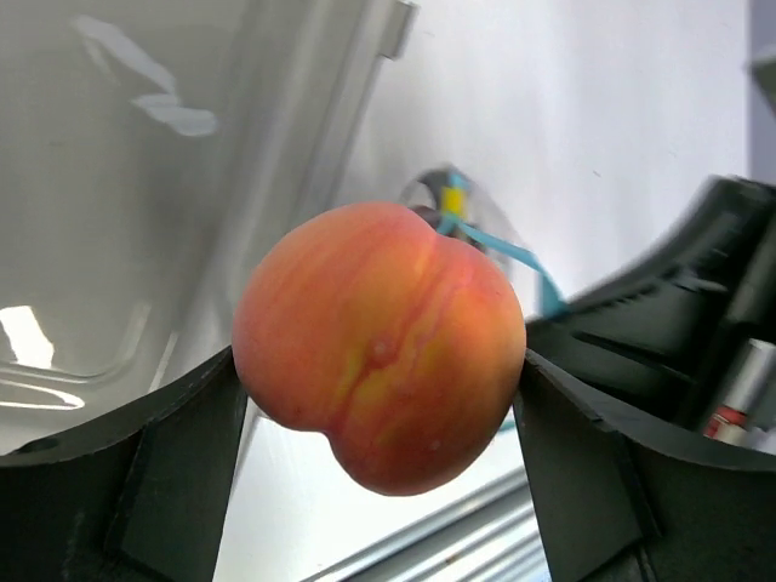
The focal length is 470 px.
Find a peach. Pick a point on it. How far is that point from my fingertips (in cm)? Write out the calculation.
Where the fingertips would meet: at (383, 356), depth: about 14.9 cm
Peach: at (378, 336), depth: about 10.8 cm
Forward = object depth - fingertip depth = 10.8 - 14.9 = -4.1 cm
Right of the fingertips: about -0.1 cm
Down from the fingertips: about -1.0 cm
Distance = sqrt(forward^2 + right^2 + down^2) = sqrt((-4.1)^2 + (-0.1)^2 + (-1.0)^2) = 4.2 cm
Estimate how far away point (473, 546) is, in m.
0.459
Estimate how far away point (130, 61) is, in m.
0.283
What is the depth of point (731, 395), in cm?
17.7
